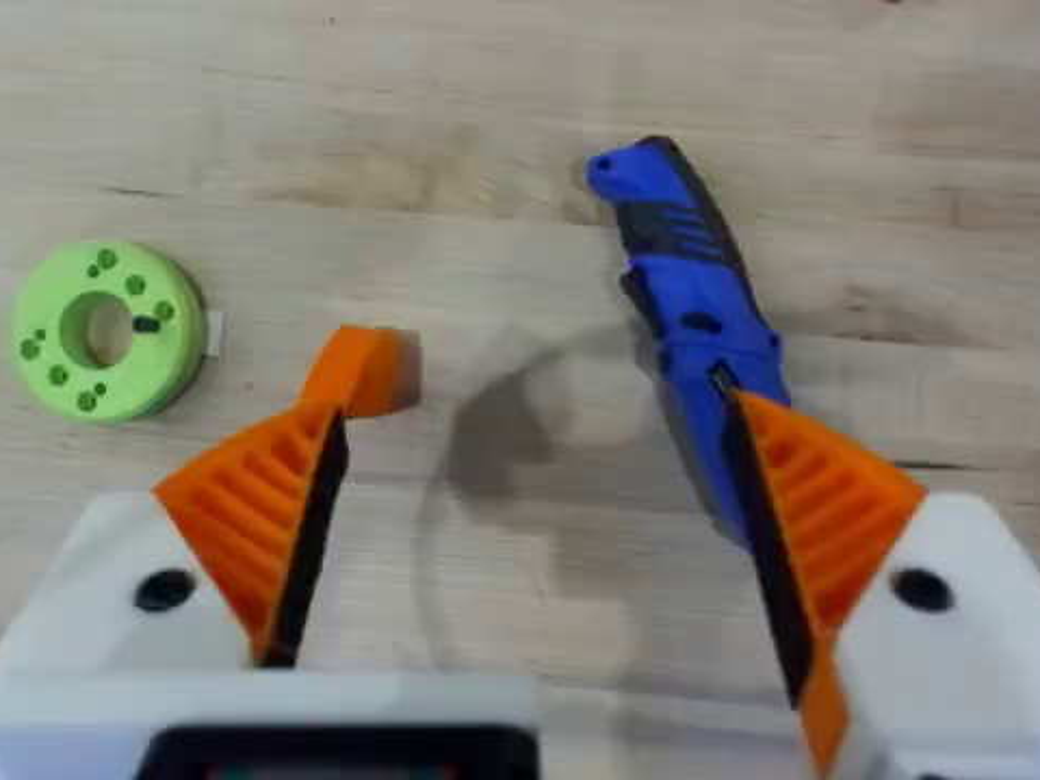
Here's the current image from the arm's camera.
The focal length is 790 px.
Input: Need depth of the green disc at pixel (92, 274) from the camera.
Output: I'd estimate 38.4 cm.
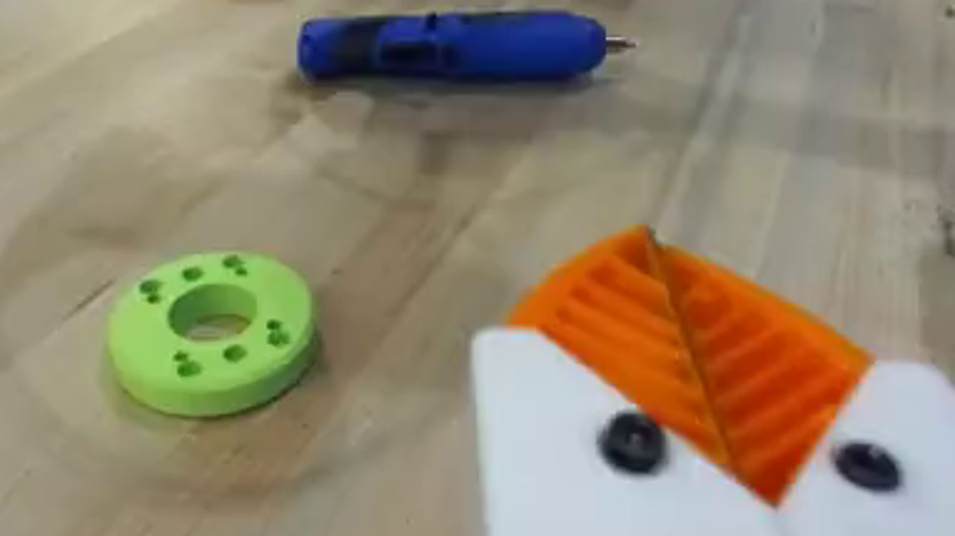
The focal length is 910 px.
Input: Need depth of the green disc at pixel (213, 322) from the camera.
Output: I'd estimate 41.1 cm.
